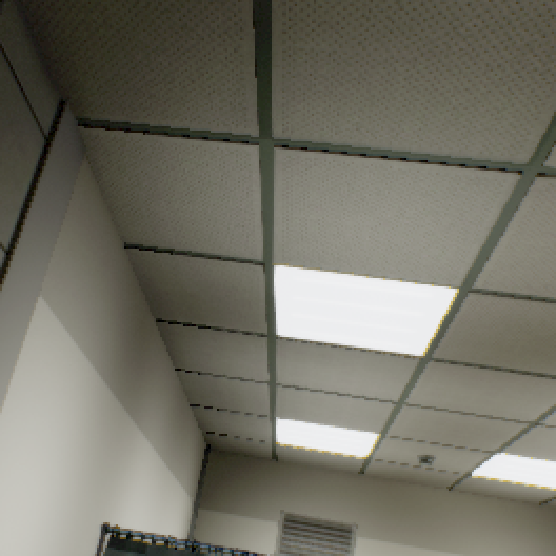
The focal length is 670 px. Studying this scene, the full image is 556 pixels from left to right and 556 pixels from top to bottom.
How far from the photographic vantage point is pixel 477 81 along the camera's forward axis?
7.40ft

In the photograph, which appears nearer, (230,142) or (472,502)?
(230,142)

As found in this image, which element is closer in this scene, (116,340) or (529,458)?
(116,340)

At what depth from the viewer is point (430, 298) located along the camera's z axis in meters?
3.64

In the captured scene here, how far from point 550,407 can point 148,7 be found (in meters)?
4.00

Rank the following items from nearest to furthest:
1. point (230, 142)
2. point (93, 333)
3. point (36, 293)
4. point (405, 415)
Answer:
point (36, 293), point (230, 142), point (93, 333), point (405, 415)

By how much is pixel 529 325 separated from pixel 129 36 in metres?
2.60

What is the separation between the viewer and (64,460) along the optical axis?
10.2 feet

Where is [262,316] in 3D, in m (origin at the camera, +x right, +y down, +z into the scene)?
(-0.11, 0.25, 4.19)

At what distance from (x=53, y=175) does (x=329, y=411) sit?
3784mm

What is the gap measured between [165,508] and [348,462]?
2382mm

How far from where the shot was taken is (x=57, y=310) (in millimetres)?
2814

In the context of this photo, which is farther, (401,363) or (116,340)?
(401,363)

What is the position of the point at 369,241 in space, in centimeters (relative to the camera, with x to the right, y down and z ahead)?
(42, -17, 322)

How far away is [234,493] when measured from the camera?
773 cm

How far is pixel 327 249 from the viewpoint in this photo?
3.34m

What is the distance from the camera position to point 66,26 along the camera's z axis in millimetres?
2277

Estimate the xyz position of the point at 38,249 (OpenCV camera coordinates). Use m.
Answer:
(-0.92, -0.10, 2.51)

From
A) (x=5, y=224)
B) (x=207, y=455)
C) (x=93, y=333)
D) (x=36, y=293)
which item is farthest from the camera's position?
(x=207, y=455)

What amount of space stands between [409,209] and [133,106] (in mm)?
1223

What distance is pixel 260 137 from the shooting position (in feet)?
8.78

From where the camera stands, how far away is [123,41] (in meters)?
2.30

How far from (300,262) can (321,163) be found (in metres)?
0.84
